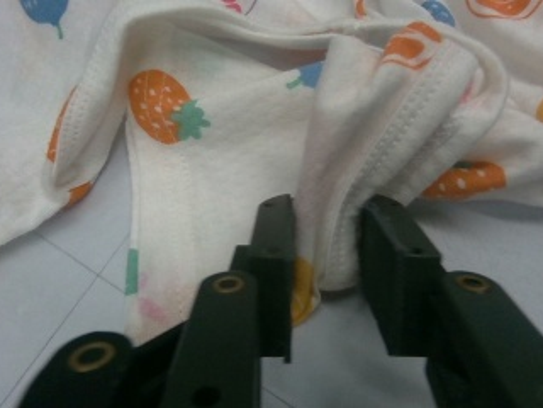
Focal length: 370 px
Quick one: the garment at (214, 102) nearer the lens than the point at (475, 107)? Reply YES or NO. NO
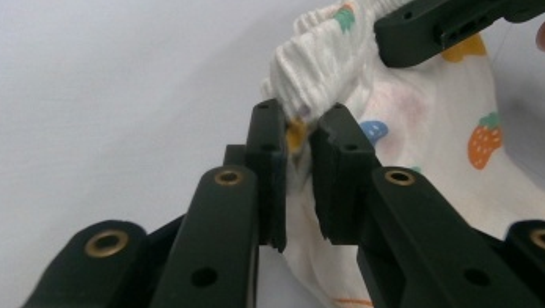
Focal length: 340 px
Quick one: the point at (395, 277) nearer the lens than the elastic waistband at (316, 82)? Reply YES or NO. YES
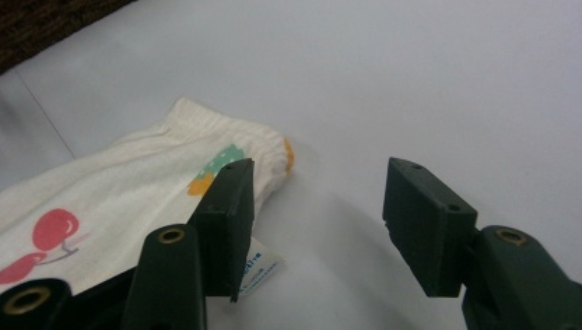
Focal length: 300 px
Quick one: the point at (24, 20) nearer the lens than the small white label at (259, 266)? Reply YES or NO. NO
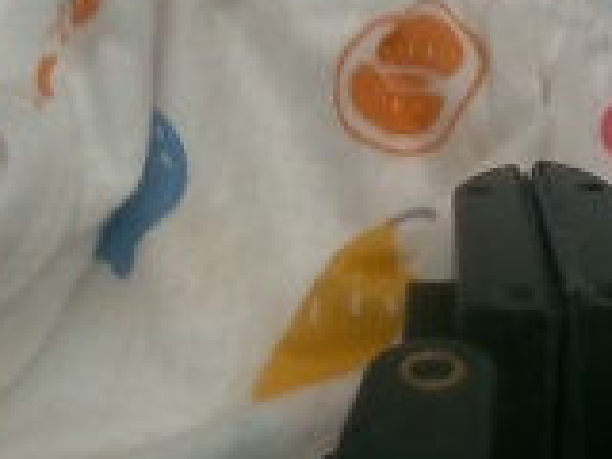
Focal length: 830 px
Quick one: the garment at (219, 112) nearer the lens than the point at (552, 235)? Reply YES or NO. NO
